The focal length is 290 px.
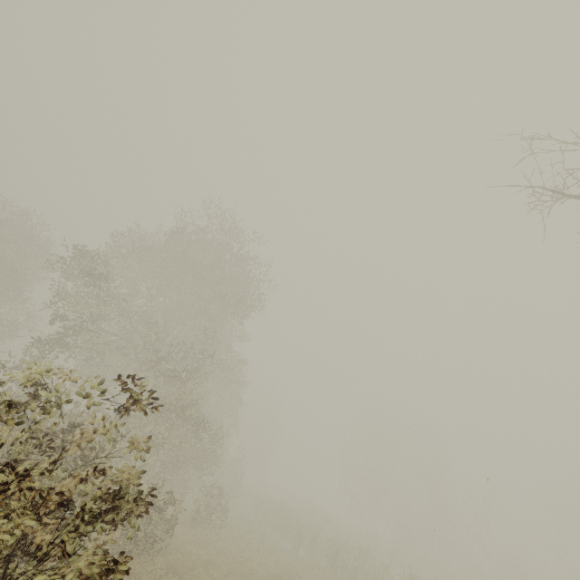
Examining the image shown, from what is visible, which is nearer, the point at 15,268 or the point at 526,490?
the point at 15,268

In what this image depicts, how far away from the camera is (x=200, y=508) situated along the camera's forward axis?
51.2 feet

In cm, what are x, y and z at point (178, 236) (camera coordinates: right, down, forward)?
(-692, -328, 1792)

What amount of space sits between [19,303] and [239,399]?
1902 cm

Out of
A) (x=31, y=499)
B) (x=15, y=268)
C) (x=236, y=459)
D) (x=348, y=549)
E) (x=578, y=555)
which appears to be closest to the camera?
(x=31, y=499)

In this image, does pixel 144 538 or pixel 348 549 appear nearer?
pixel 144 538

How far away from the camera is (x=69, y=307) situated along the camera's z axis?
13844mm

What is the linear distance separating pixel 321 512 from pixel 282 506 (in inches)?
545

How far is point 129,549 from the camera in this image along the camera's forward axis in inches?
356

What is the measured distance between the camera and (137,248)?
19344mm

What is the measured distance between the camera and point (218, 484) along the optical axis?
2639cm

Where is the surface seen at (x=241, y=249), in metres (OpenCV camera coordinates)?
(-3.40, -2.83, 20.36)

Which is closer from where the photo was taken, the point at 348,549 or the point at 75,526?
the point at 75,526

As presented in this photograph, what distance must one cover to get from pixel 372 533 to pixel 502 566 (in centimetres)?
1547

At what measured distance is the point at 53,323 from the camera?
1375cm

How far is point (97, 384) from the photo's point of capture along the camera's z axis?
274cm

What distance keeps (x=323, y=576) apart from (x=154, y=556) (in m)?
9.35

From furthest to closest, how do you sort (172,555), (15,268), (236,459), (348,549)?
(236,459)
(15,268)
(348,549)
(172,555)

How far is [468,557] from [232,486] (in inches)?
1087
